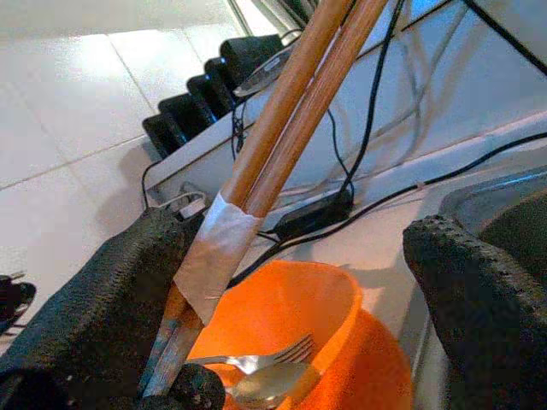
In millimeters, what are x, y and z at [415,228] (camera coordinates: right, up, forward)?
(41, -9, 95)

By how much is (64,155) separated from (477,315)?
0.83 meters

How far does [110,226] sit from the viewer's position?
76.2 centimetres

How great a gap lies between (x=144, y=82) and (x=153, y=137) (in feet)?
0.71

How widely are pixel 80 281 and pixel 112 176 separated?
80.1 centimetres

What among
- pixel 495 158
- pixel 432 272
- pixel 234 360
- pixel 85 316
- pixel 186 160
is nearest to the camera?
pixel 85 316

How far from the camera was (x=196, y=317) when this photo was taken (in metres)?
0.09

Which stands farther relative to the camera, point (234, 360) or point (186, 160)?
point (186, 160)

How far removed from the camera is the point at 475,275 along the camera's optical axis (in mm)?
70

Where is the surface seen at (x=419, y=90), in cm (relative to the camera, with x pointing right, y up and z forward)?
(18.2, 13.0, 41.7)

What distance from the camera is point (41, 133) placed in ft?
2.33

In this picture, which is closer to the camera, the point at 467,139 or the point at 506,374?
the point at 506,374

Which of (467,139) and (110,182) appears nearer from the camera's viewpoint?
(467,139)

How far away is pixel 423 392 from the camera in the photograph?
0.20m

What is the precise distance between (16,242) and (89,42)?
0.51 m

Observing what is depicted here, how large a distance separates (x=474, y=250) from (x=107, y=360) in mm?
76

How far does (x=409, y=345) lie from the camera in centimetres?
23.4

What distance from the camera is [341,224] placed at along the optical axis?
0.51 m

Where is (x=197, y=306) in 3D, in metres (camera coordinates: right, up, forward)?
(-0.020, -0.029, 0.092)

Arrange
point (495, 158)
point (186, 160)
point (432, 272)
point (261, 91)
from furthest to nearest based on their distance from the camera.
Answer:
1. point (186, 160)
2. point (261, 91)
3. point (495, 158)
4. point (432, 272)

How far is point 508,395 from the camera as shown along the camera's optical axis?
0.202ft

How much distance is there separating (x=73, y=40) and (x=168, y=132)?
0.33 meters

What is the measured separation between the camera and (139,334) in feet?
0.23
